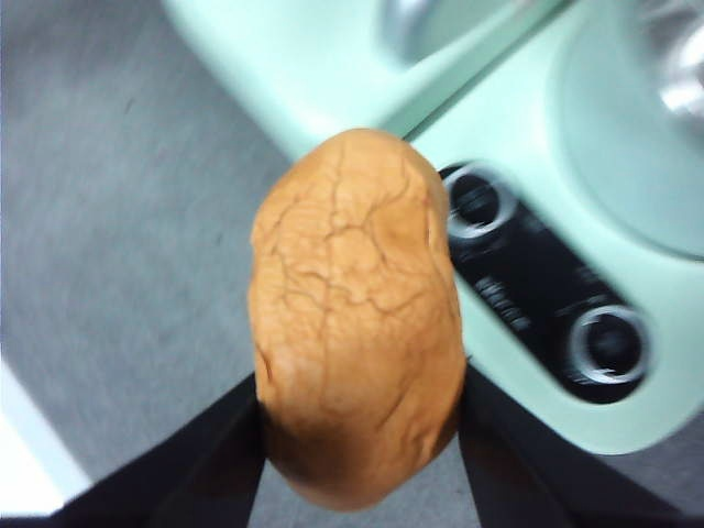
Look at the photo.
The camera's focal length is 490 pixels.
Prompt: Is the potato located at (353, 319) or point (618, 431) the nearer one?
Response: The potato located at (353, 319), I think.

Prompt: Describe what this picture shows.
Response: A lumpy orange-brown object with a cracked surface is seen close up between dark gripper fingers, above a grey surface with a blurry mint-green appliance that has a black control panel.

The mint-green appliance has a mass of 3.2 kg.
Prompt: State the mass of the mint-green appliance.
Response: The mint-green appliance has a mass of 3.2 kg.

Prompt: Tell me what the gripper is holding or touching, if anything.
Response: It appears to be holding an orange-brown, rounded object with a cracked surface between its dark fingers.

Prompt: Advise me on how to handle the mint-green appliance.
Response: Move it gently by its sturdy body, avoiding the controls, and make sure it's switched off and cool first.

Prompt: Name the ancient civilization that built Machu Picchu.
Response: The Inca

